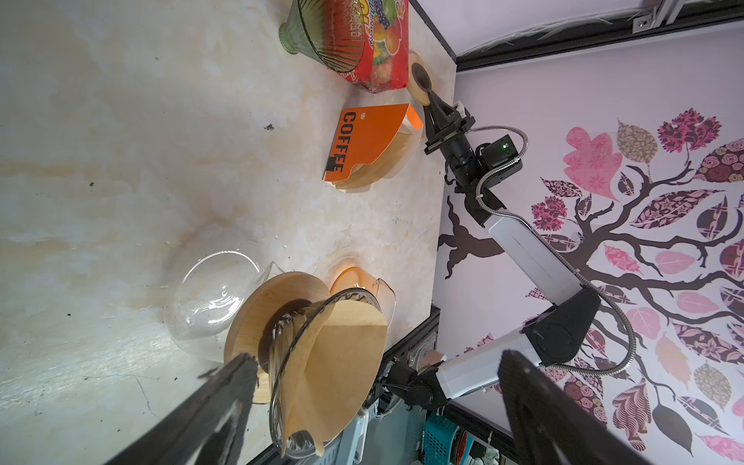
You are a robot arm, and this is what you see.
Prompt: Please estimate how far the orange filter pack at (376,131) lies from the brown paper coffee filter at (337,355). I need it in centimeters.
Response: 26.2

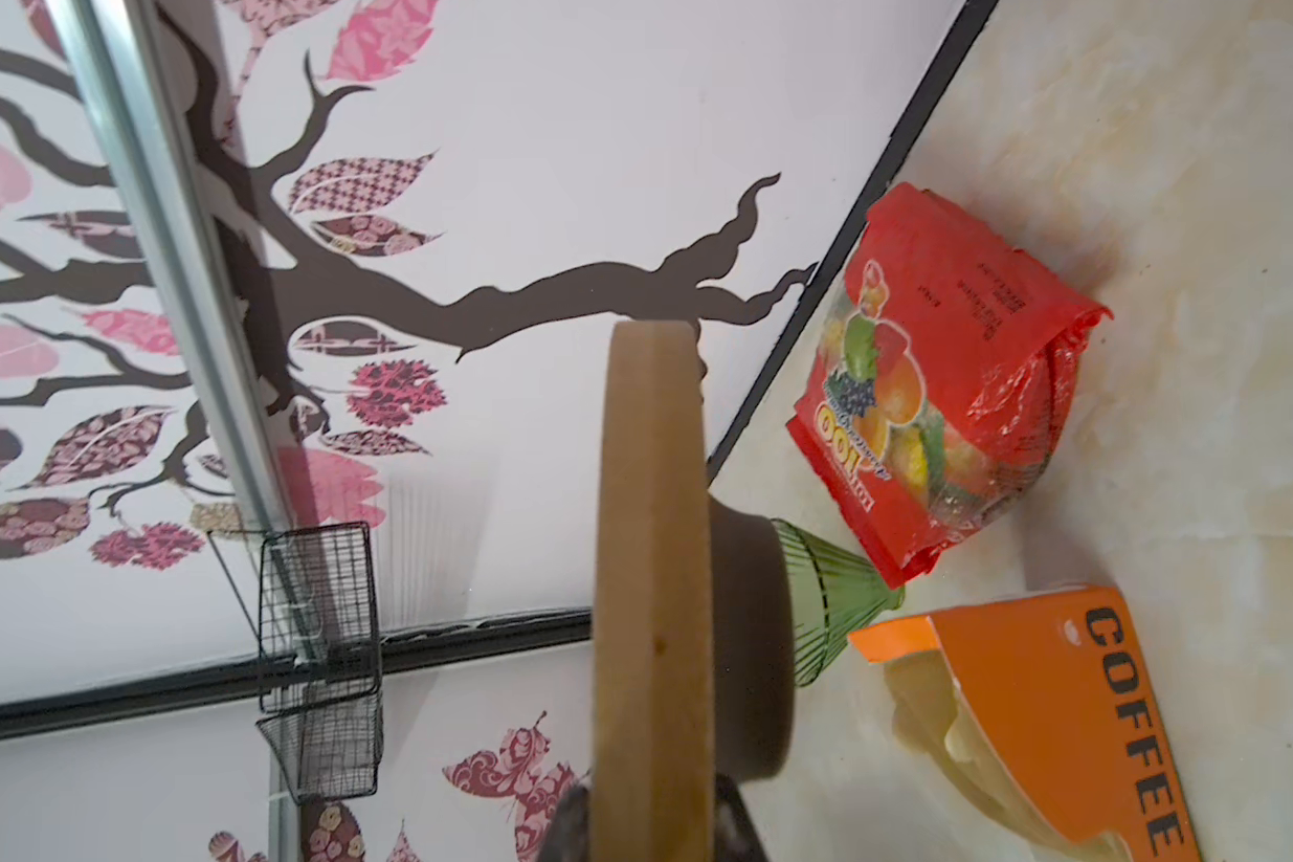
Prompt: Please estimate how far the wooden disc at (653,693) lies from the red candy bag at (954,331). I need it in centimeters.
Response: 30.1

